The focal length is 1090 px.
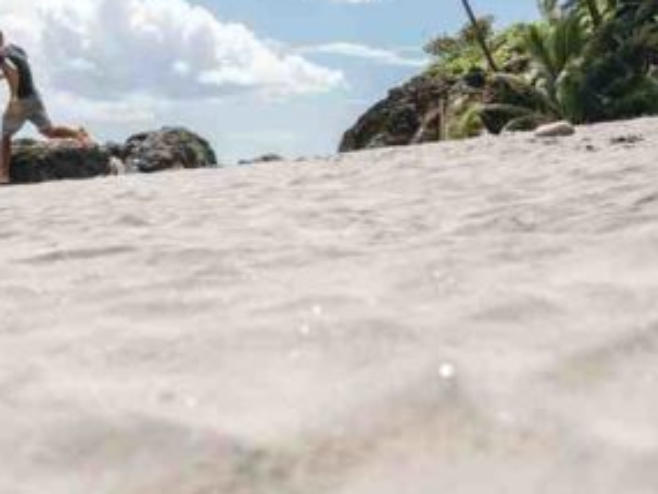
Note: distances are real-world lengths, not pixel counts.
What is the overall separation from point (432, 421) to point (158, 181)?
7.11 metres

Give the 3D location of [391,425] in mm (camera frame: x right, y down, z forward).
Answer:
(96, 287, 1771)

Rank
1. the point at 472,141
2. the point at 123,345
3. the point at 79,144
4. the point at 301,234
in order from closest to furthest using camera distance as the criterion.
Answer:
the point at 123,345
the point at 301,234
the point at 472,141
the point at 79,144

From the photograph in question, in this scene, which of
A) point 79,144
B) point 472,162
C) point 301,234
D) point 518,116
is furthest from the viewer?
point 518,116

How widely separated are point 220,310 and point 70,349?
0.44m

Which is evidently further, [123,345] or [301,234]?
[301,234]

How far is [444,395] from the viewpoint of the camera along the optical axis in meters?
1.88

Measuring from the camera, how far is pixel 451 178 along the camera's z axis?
5.79 meters

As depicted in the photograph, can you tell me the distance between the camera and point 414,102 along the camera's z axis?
2317cm

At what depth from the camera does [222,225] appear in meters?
4.43

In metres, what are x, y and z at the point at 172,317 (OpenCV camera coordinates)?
(-0.37, 0.16, 2.53)

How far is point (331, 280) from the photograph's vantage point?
9.41 ft

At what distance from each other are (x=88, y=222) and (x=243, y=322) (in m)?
2.65

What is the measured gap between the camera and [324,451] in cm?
168

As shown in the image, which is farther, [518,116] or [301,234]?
[518,116]

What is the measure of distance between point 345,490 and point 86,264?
2075mm

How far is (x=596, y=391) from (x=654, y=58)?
73.0 feet

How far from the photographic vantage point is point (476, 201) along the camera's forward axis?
455cm

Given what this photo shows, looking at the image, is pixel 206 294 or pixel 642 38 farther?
pixel 642 38

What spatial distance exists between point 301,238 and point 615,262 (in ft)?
4.04

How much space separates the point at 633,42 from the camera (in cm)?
2294

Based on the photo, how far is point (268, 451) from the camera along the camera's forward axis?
1679mm

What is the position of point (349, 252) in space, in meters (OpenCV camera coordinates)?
(0.06, 0.02, 3.37)
